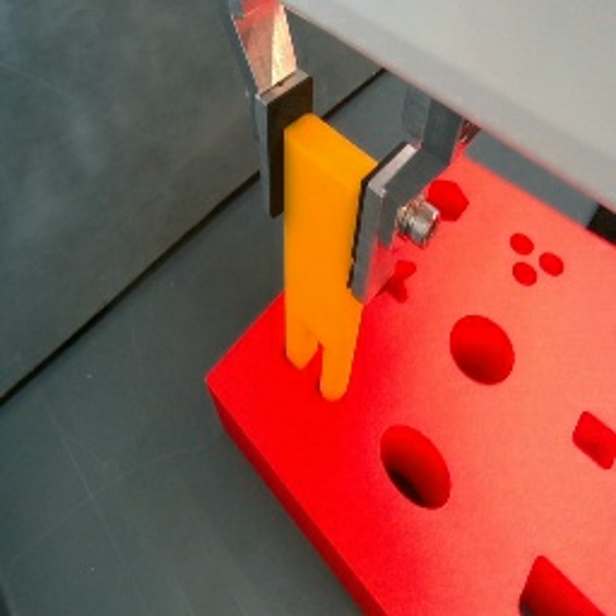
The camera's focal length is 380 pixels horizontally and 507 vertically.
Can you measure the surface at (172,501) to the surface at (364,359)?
Approx. 132 mm.
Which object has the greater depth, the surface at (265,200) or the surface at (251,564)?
The surface at (251,564).
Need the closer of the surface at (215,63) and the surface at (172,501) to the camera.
The surface at (172,501).
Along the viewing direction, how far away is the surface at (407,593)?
Approx. 157 mm.
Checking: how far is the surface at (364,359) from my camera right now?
Approx. 207 mm.
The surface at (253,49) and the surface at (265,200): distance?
Approx. 41 mm.
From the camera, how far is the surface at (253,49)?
Approx. 121 mm.
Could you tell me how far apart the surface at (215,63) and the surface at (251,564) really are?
Approx. 293 mm.
